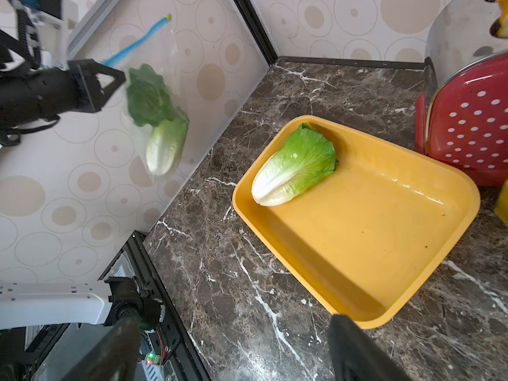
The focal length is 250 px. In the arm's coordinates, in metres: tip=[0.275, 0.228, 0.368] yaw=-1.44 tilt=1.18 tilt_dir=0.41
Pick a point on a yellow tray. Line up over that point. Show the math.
Yellow tray: at (363, 237)
Spot straight below the gripper: (377, 369)
Error right in the picture ≈ 0.031 m, ignoring height (the point only appears left of the landing spot because of the viewpoint)
Error up in the picture ≈ 0.172 m
Picture right, in the arm's axes = (cos(yaw), sin(yaw)) = (cos(-1.44), sin(-1.44)) = (0.130, -0.991)
Picture up, in the arm's axes = (-sin(yaw), cos(yaw)) = (0.991, 0.130)
Move = error right × picture right + error up × picture up = 0.031 × (0.130, -0.991) + 0.172 × (0.991, 0.130) = (0.174, -0.008) m
Target = tip + move = (0.275, 0.228) + (0.174, -0.008) = (0.449, 0.220) m
Distance to move = √(0.174² + (-0.008)²) = 0.174 m
Lined up before moving (within 0.02 m)? 0.174 ≥ 0.02, so no
